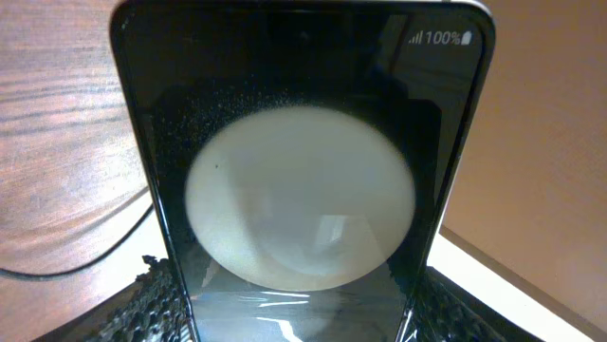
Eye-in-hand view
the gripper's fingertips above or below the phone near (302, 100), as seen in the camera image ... Below.
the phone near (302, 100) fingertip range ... 0.06 m.
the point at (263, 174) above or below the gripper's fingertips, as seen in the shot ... Above.
